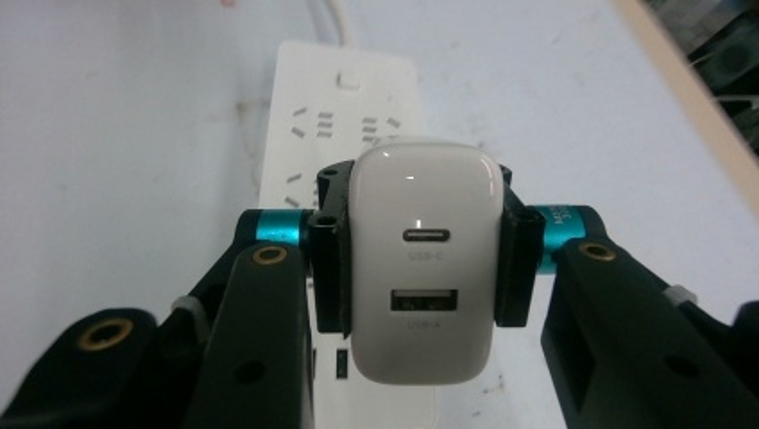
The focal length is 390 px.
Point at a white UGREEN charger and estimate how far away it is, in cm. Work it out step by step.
Location: (425, 199)
Opposite edges: (426, 143), (426, 383)
Span in pixels = 383 − 143 = 240 px
True span ≈ 5.8 cm
Distance from the camera = focal length × true span ÷ span in pixels = 390 × 5.8 ÷ 240 = 9.4 cm
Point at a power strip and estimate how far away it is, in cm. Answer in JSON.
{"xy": [346, 93], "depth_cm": 22.8}
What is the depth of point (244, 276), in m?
0.072
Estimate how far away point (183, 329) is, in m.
0.068
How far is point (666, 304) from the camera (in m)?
0.063
